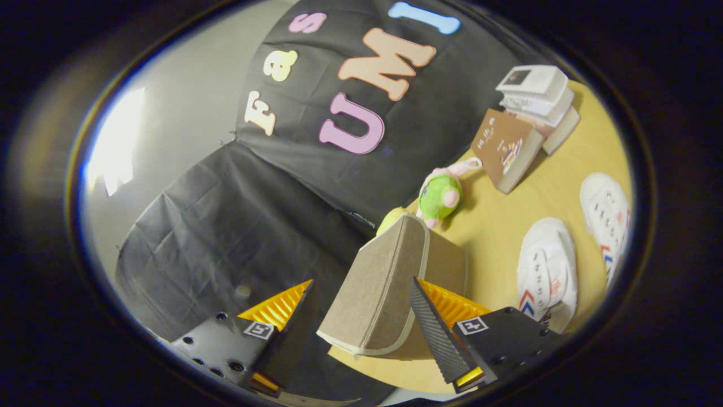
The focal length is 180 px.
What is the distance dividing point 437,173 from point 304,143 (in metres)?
0.795

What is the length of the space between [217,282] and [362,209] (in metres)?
0.928

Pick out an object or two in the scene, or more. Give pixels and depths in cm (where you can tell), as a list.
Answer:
- box [384,290]: 20.2 cm
- brown book [505,150]: 30.0 cm
- yellow wooden table [542,193]

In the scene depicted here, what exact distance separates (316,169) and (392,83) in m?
0.675

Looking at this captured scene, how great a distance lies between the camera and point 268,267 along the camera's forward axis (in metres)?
0.742

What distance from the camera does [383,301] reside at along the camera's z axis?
0.190 m

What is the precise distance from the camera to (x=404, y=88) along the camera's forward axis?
585mm

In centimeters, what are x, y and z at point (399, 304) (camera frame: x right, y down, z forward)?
(4.0, 13.0, 19.4)

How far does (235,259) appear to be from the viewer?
27.30 inches

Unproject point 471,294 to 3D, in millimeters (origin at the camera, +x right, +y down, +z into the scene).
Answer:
(190, 172, 262)

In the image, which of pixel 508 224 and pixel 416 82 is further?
pixel 416 82

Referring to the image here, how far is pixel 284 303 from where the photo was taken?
9.7 centimetres

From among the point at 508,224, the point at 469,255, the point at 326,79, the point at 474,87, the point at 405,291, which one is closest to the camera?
the point at 405,291

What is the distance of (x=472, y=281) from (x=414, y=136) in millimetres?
695

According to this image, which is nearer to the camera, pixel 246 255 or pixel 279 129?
pixel 246 255

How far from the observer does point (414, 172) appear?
0.857 meters

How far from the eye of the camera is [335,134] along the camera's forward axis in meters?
0.851

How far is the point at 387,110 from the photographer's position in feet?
2.248
